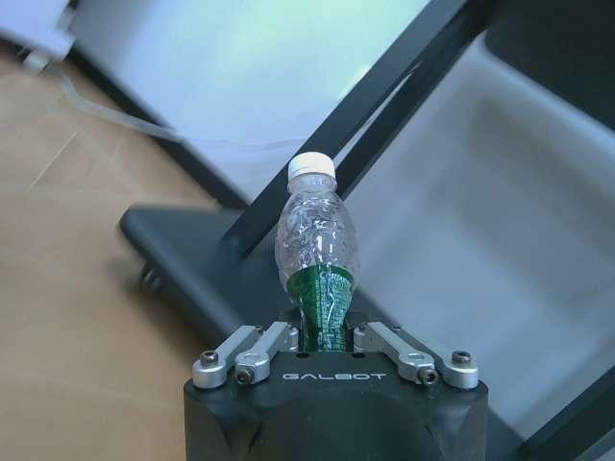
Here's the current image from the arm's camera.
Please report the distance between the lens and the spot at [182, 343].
42.8 centimetres.
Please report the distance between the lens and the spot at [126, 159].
74.6 centimetres.
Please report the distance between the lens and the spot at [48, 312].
34.4 centimetres.
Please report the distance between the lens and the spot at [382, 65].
49.0 centimetres.
